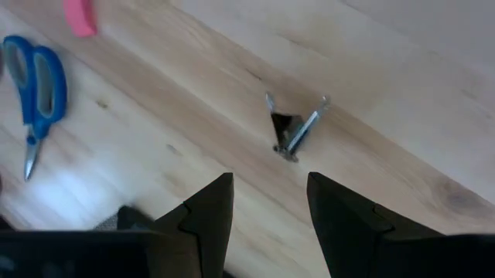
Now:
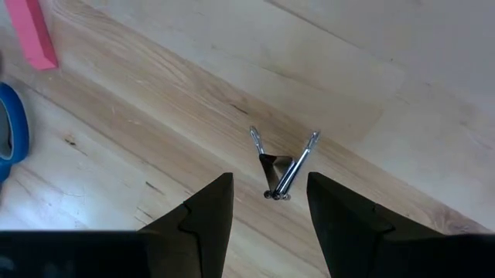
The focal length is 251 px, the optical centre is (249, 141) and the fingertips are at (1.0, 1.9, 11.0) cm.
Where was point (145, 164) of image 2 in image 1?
[167, 127]
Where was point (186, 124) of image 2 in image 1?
[205, 89]
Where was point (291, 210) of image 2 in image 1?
[297, 174]
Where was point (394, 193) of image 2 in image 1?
[395, 161]
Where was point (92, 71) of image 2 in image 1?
[125, 38]
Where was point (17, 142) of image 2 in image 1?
[57, 102]
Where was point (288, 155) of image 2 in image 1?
[298, 114]
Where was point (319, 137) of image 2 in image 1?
[328, 105]
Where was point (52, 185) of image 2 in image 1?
[84, 145]
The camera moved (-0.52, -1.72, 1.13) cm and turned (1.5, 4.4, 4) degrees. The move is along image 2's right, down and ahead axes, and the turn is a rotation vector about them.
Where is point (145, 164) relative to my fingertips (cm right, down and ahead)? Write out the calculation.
In image 1: (167, 127)
Lens distortion: small
Without the rotation = (167, 127) rotated by (-1.5, -4.4, -4) degrees = (145, 140)
Disparity in y = 140 − 164 = -24 px
Pixels from centre = 140 − 141 = -1 px
Depth = (focal length × move down − pixels from centre × move ahead) ÷ disparity = (251 × (-1.72) − (-1) × 1.13) ÷ (-24) = (-431.72 − (-1.13)) ÷ (-24) = -430.59 ÷ (-24) = 17.9 cm
Right of the camera = (x − centre x) × depth ÷ focal length = (145 − 249) × 17.9 ÷ 251 = -7.4 cm
Down from the camera = (y − centre y) × depth ÷ focal length = (164 − 141) × 17.9 ÷ 251 = 1.6 cm
Offset = (right, down, depth) − fingertips = (-7.4, 1.6, 17.9) − (1.0, 1.9, 11.0) = (-8.4, -0.3, 6.9) cm
Between the fingers? no
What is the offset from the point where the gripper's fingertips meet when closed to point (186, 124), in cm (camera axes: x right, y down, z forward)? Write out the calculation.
In image 1: (205, 89)
Lens distortion: small
Without the rotation = (205, 89) rotated by (-1.5, -4.4, -4) degrees = (182, 99)
Disparity in y = 99 − 124 = -25 px
Pixels from centre = 99 − 141 = -42 px
Depth = (focal length × move down − pixels from centre × move ahead) ÷ disparity = (251 × (-1.72) − (-42) × 1.13) ÷ (-25) = (-431.72 − (-47.46)) ÷ (-25) = -384.26 ÷ (-25) = 15.4 cm
Right of the camera = (x − centre x) × depth ÷ focal length = (186 − 249) × 15.4 ÷ 251 = -3.9 cm
Down from the camera = (y − centre y) × depth ÷ focal length = (124 − 141) × 15.4 ÷ 251 = -1.0 cm
Offset = (right, down, depth) − fingertips = (-3.9, -1.0, 15.4) − (1.0, 1.9, 11.0) = (-4.9, -2.9, 4.4) cm
Between the fingers? no
